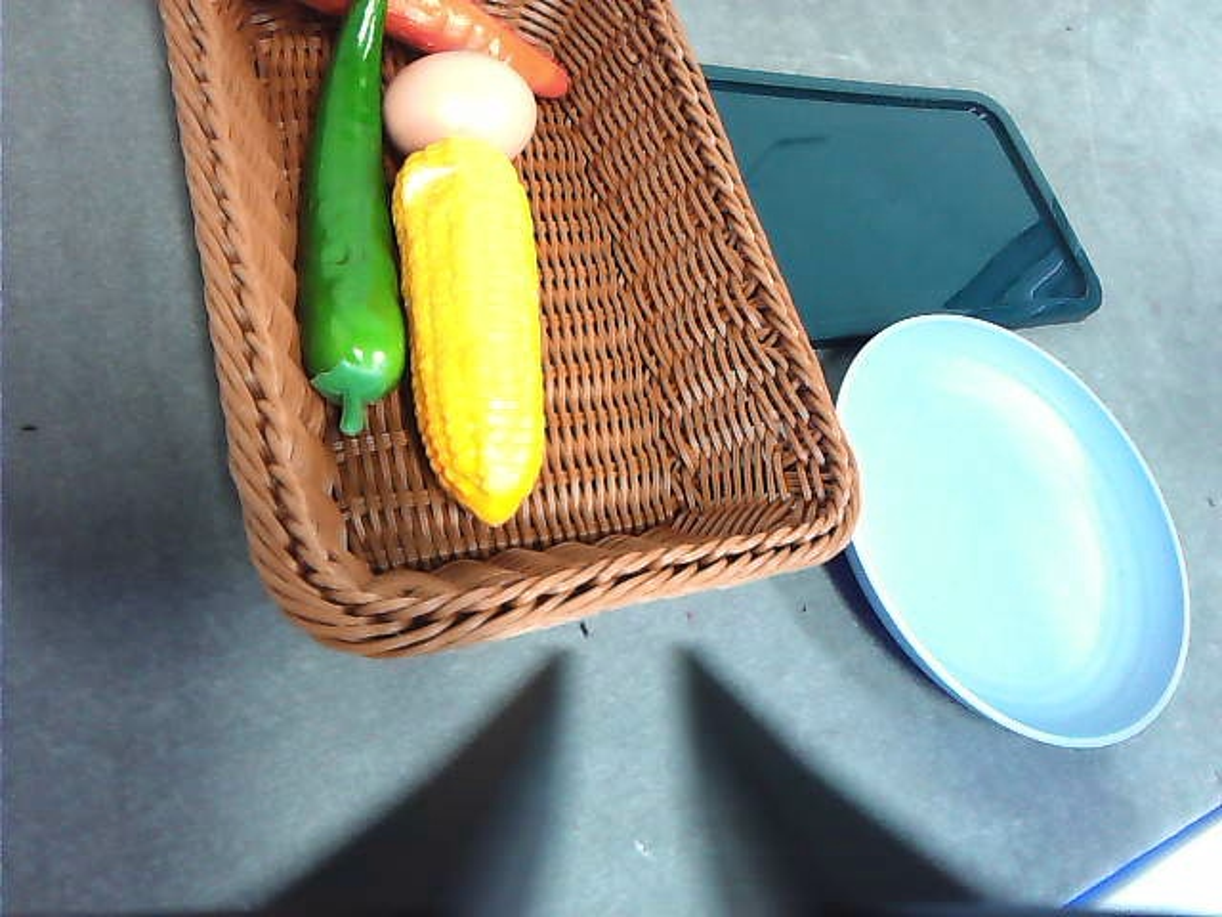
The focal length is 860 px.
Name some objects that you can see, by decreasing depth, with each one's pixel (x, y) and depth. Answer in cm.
1. dark teal tray: [879, 205]; 47.8 cm
2. light blue plate: [1012, 537]; 41.2 cm
3. brown wicker basket: [695, 440]; 33.9 cm
4. beige egg: [445, 94]; 32.4 cm
5. yellow corn cob: [463, 214]; 29.4 cm
6. green chili pepper: [350, 306]; 27.1 cm

